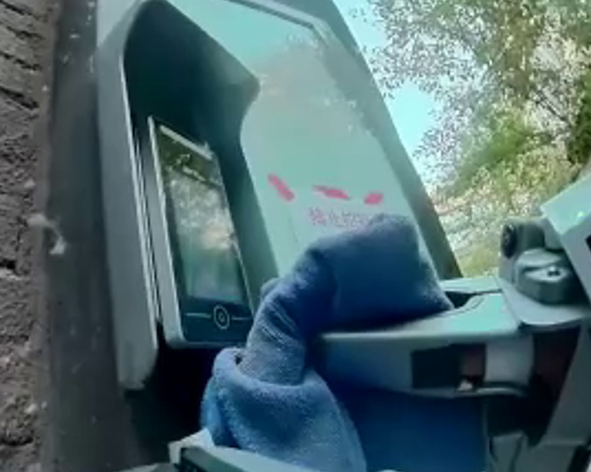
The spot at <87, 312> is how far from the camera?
15.8 centimeters.

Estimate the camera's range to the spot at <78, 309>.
16.3 centimeters.

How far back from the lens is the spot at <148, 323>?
12.7 centimeters.

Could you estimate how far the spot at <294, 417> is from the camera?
14.2 centimeters.

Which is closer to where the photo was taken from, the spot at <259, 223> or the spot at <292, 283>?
The spot at <292, 283>.

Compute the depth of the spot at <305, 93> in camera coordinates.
99.4 centimeters.

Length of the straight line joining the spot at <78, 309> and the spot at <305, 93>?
96.3 centimeters.

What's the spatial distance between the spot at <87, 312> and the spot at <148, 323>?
6.3 centimeters.

